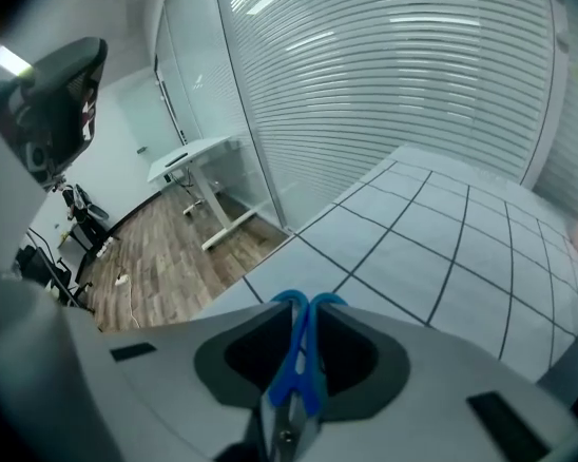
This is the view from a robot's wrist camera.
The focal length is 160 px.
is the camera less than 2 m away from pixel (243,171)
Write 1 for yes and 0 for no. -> 1
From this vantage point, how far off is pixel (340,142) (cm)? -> 47.4 cm
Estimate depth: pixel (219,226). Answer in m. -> 1.568 m
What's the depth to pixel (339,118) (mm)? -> 417 mm
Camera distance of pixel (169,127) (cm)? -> 236.2 cm
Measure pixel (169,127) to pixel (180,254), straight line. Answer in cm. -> 272.3 cm
